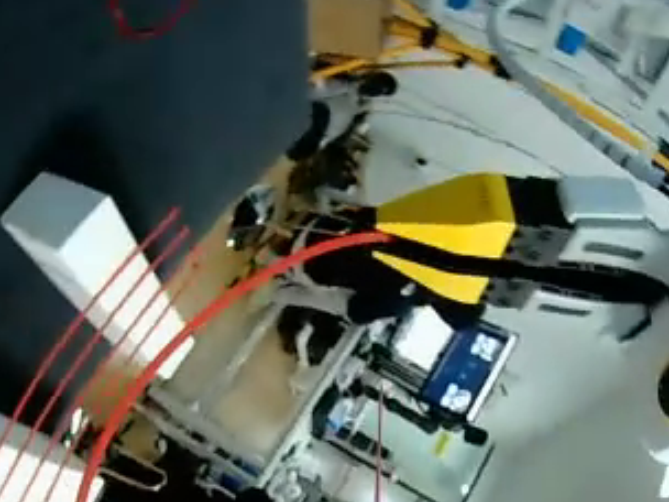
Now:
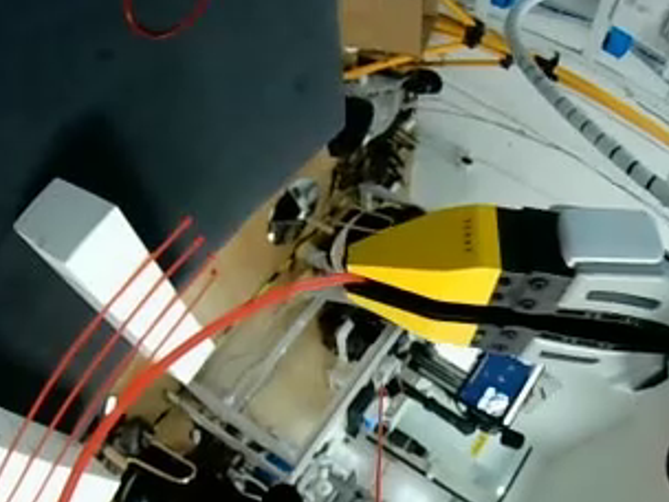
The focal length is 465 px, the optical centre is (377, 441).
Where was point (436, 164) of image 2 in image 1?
[391, 165]
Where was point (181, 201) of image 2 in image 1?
[160, 198]
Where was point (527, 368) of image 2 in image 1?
[488, 363]
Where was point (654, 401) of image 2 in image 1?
[640, 346]
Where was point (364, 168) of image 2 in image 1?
[320, 172]
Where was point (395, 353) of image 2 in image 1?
[357, 354]
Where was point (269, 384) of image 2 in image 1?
[232, 390]
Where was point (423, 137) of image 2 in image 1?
[377, 139]
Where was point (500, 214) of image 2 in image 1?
[508, 180]
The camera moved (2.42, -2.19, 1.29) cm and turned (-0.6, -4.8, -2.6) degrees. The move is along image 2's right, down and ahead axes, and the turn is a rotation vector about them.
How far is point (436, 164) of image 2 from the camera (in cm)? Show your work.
Match in image 1: (391, 165)
Lens distortion: too large to triangulate
Estimated depth ≈ 267.1 cm
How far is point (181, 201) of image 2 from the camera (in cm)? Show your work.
Match in image 1: (160, 198)
Lens distortion: too large to triangulate
Estimated depth ≈ 47.3 cm
